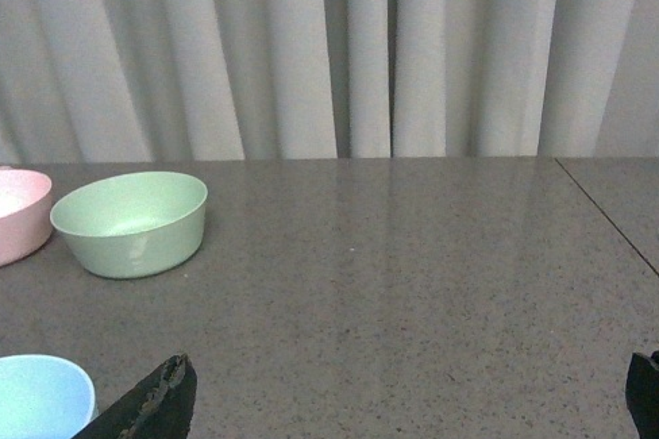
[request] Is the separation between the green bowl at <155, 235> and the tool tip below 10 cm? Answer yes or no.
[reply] No.
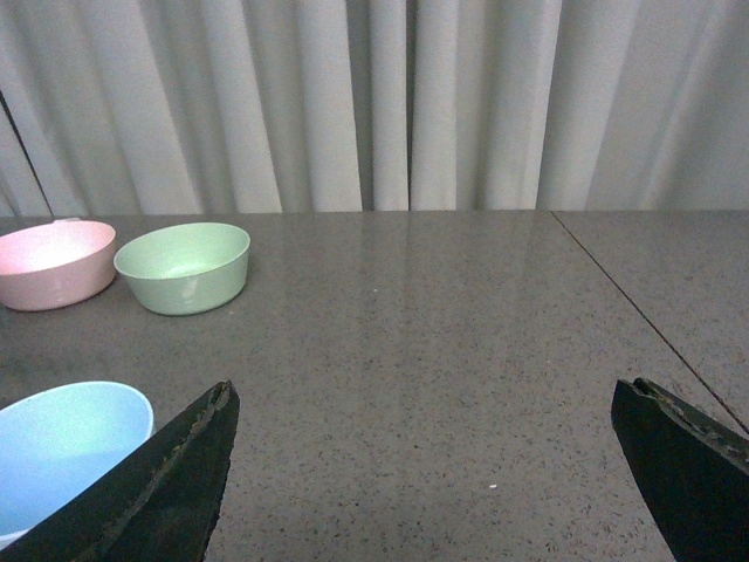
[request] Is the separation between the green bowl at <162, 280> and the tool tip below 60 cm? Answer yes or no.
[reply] Yes.
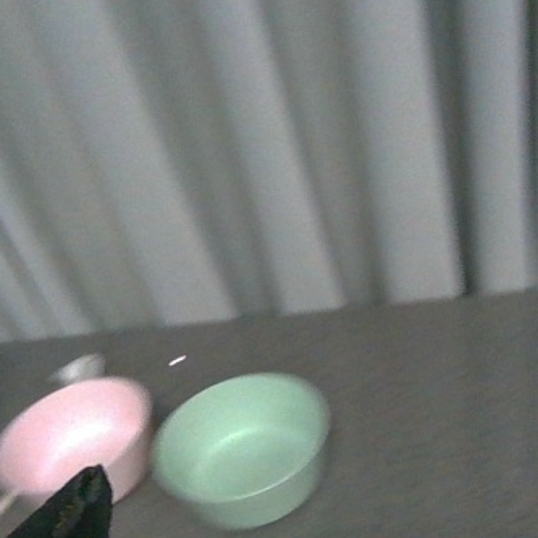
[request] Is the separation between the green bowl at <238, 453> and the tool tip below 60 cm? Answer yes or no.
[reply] Yes.
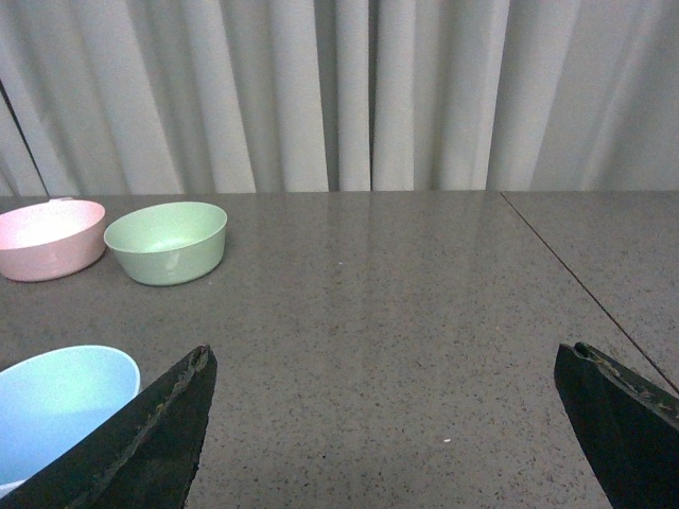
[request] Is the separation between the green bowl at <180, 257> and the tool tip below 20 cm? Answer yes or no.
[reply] No.
